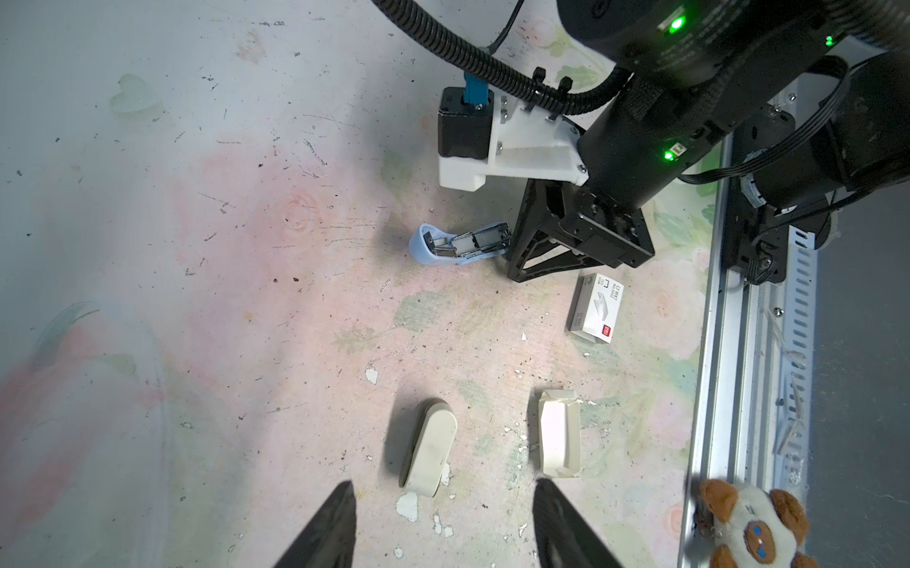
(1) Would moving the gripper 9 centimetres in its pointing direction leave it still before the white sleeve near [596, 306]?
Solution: Yes.
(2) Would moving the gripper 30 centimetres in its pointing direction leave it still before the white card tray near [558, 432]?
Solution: No.
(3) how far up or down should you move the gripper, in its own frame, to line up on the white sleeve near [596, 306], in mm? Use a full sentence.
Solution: In the end effector's frame, the vertical correction needed to align with the white sleeve near [596, 306] is 40 millimetres down.
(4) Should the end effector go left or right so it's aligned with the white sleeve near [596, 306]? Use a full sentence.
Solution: Relative to my fingers, the white sleeve near [596, 306] is on my right.
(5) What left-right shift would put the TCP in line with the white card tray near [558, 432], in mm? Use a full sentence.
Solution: The side offset from the fingertips to the white card tray near [558, 432] works out to 102 millimetres right.
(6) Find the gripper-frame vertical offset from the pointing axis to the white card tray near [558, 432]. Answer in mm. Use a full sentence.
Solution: In the gripper's frame, the vertical correction needed to align with the white card tray near [558, 432] is 124 millimetres down.
